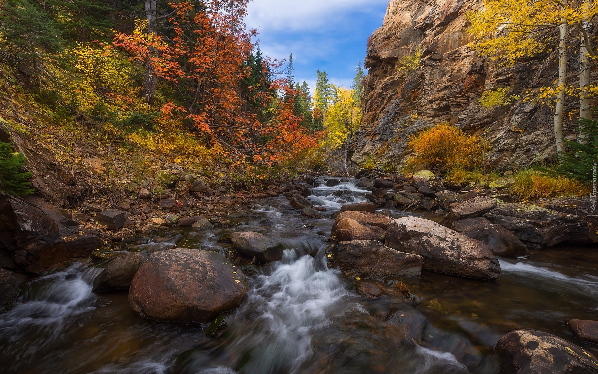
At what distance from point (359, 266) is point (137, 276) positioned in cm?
393

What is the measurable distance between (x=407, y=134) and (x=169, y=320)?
2244 cm

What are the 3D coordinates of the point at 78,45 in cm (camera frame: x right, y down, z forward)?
(-888, -570, 943)

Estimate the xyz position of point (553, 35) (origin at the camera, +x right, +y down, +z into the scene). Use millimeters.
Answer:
(12929, -7710, 11898)

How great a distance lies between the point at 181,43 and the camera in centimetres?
1161

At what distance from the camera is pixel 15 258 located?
3846mm

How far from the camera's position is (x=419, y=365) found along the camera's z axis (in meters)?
2.91

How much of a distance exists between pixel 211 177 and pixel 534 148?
14.7 metres

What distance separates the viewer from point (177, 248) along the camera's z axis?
4441 mm

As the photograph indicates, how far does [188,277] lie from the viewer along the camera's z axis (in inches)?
144

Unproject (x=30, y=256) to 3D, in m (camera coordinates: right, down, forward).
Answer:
(-4.55, 1.17, 3.97)

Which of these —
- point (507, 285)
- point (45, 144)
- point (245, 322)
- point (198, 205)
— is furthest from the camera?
point (198, 205)

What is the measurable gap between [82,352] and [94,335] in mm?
257

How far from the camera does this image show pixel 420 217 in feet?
29.5

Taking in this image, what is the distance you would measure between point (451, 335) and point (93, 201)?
8.08m

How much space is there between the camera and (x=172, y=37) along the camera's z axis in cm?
1334

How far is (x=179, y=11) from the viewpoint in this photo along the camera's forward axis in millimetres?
10539

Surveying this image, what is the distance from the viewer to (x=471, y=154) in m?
13.5

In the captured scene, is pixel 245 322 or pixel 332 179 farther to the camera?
pixel 332 179

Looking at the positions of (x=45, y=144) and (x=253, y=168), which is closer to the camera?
(x=45, y=144)

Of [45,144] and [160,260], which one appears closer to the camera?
[160,260]

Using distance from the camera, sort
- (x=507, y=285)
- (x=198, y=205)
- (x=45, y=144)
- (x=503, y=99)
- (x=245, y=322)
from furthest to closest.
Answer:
(x=503, y=99), (x=198, y=205), (x=45, y=144), (x=507, y=285), (x=245, y=322)

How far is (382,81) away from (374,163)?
12.0m
